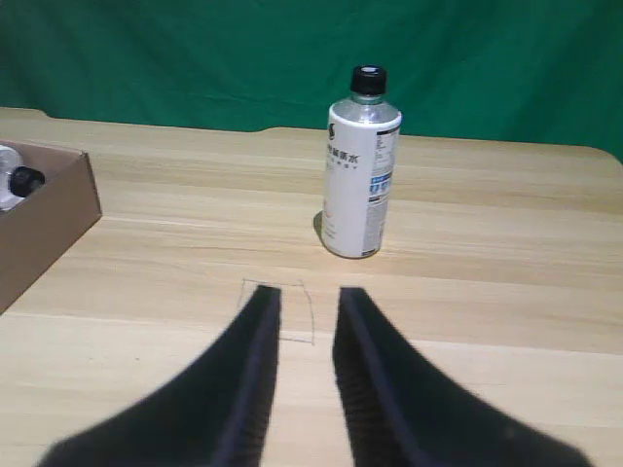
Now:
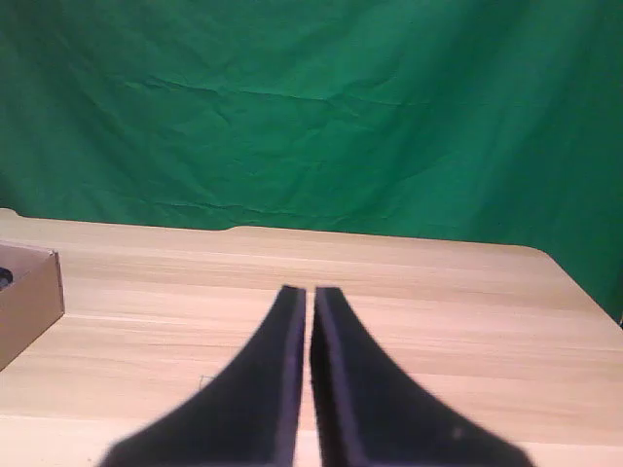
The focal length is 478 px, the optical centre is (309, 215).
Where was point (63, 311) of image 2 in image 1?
[101, 214]
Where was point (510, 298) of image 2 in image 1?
[566, 202]
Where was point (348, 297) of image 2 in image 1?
[390, 201]
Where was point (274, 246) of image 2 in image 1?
[311, 148]
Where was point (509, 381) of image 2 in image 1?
[562, 290]
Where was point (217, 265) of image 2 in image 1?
[252, 167]
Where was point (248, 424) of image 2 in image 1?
on the gripper
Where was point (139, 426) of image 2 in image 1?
[182, 327]
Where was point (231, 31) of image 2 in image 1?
out of view
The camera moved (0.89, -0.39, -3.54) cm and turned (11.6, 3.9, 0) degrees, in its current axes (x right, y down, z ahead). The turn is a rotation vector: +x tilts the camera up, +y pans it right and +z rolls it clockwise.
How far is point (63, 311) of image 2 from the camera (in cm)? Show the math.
Same point in image 1: (101, 214)
Lens distortion: small
With the camera's turn undone = (101, 214) rotated by (-11.6, -3.9, 0) degrees = (56, 314)
Disparity in x = 56 - 63 = -7 px, too small to triangulate
Estimated depth ≈ 54.5 cm
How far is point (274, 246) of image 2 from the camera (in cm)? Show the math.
Same point in image 1: (311, 148)
Lens distortion: small
With the camera's turn undone = (311, 148) rotated by (-11.6, -3.9, 0) degrees = (278, 245)
Disparity in x = 278 - 274 = 4 px, too small to triangulate
Estimated depth ≈ 74.2 cm
